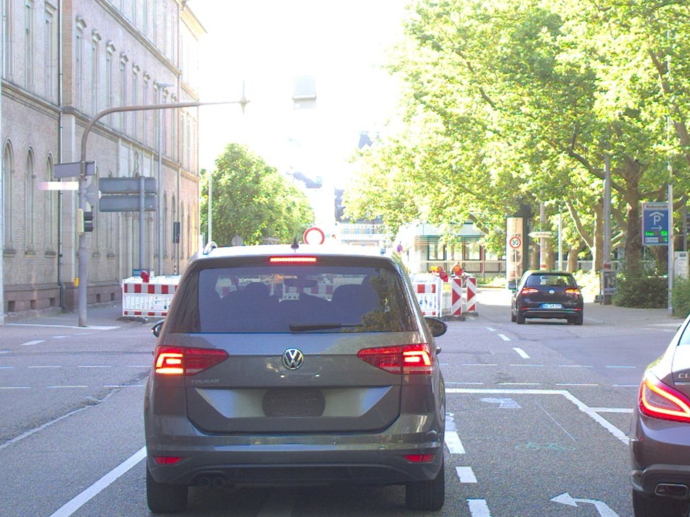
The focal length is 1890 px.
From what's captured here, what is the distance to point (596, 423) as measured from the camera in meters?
17.9

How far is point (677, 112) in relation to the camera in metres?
51.2

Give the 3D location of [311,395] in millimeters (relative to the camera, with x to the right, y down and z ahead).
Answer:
(-189, 763, 10579)

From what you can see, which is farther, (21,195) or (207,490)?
(21,195)

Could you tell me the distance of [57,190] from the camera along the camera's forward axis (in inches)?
2060

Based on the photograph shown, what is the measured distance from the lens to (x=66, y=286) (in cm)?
5350

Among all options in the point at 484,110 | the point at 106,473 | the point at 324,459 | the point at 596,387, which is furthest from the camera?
the point at 484,110

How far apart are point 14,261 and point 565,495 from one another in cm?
3559

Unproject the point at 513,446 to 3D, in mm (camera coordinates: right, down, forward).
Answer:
(1394, 1547, 15538)

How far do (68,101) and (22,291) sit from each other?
10942mm

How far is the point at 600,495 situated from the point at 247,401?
113 inches

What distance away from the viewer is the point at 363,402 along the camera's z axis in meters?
10.6

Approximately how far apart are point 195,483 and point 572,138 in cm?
5870

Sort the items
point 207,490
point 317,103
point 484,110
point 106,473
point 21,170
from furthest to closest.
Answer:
point 484,110
point 317,103
point 21,170
point 106,473
point 207,490

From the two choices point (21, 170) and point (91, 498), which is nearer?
point (91, 498)

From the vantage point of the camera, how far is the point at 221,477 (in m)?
10.6

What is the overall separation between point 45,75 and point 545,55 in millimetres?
19460

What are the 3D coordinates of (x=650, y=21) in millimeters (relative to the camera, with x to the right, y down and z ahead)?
(8116, -6245, 50019)

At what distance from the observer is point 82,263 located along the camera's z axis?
55.6 m

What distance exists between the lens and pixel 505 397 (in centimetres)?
2104

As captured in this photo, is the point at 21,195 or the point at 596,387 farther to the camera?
the point at 21,195

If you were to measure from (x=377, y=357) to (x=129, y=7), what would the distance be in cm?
5457

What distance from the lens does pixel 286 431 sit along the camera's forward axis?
1055 centimetres
